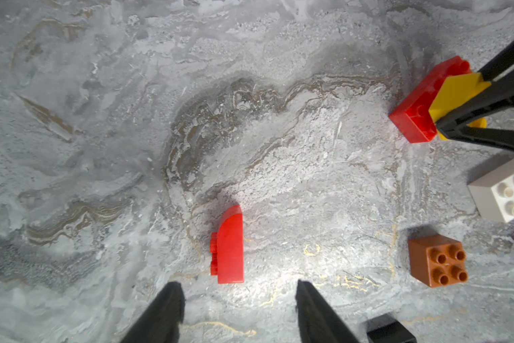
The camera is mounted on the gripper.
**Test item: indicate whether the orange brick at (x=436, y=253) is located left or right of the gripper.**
Right, judging by the image.

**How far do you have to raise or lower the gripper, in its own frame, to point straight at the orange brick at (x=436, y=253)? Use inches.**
The gripper should go 2.0 inches down.

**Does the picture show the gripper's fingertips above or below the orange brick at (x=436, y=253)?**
The gripper's fingertips appear below the orange brick at (x=436, y=253) in the picture.

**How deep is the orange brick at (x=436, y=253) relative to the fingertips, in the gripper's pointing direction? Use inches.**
About 2.7 inches along the axis.

